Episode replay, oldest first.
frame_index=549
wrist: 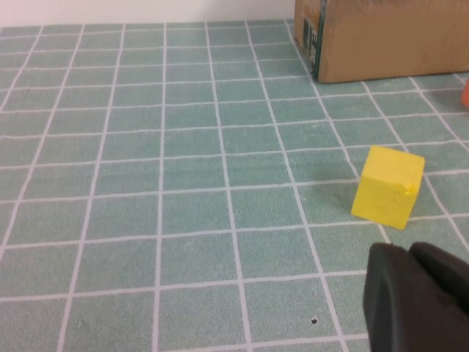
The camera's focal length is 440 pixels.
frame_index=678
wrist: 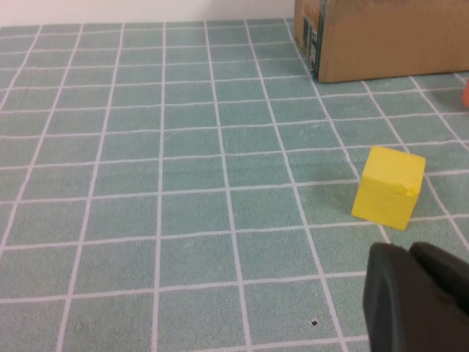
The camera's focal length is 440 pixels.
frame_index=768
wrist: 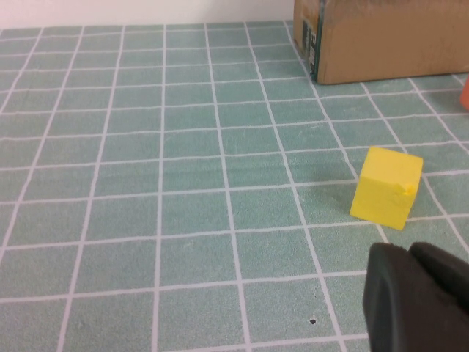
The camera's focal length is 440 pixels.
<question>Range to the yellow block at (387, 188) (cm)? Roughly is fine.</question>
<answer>28</answer>
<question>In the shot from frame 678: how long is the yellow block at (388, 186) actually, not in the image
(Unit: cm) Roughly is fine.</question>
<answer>5</answer>
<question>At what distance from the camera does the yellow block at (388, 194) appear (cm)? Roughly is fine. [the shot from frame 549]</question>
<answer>28</answer>
